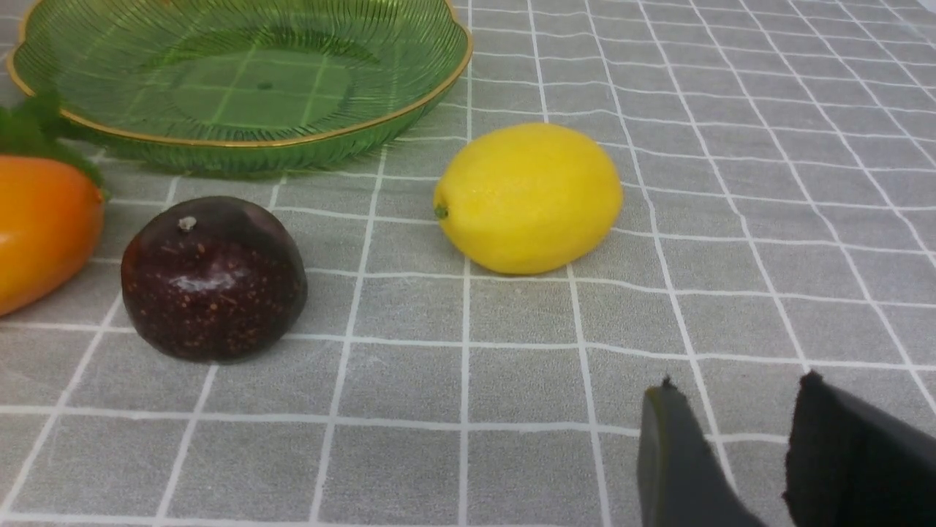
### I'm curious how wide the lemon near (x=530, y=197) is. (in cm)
About 8.1 cm.

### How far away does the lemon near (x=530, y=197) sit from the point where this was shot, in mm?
About 271 mm.

